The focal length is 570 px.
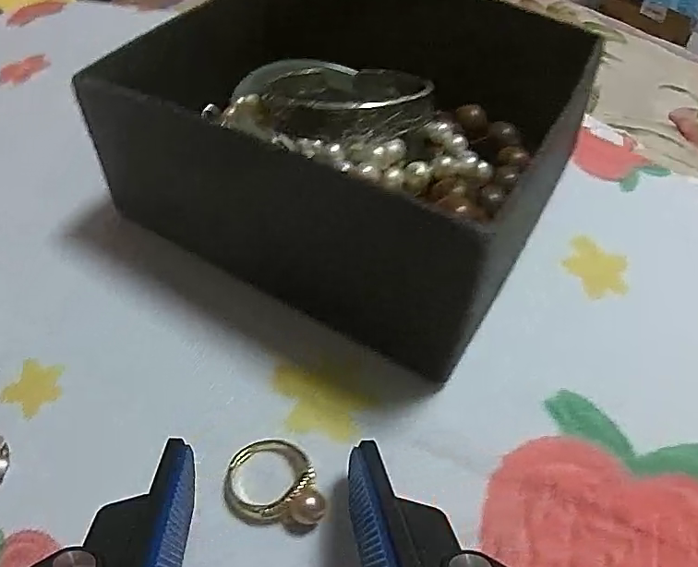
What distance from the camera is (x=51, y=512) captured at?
119mm

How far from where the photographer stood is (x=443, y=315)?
129mm

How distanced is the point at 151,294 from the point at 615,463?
143 mm

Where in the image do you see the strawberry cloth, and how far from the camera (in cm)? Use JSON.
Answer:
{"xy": [598, 343], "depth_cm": 16.1}

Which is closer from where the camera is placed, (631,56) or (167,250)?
(167,250)

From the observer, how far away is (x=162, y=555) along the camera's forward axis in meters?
0.082

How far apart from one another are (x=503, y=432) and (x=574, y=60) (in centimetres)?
13.3

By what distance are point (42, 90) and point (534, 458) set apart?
0.278m

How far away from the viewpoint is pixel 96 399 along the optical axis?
0.142 meters

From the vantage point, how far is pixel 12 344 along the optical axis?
0.152m

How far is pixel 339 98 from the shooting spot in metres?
0.221

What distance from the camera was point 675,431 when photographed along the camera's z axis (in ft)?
0.465

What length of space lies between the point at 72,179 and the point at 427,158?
0.136 meters

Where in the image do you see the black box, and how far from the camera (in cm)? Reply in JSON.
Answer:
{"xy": [303, 232], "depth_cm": 13.7}

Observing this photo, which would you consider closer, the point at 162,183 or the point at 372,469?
the point at 372,469

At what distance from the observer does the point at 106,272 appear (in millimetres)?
172

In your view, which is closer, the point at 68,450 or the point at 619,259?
the point at 68,450

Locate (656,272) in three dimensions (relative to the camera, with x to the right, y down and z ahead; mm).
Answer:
(110, -5, 182)

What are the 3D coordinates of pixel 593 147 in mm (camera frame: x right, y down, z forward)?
(108, -60, 228)
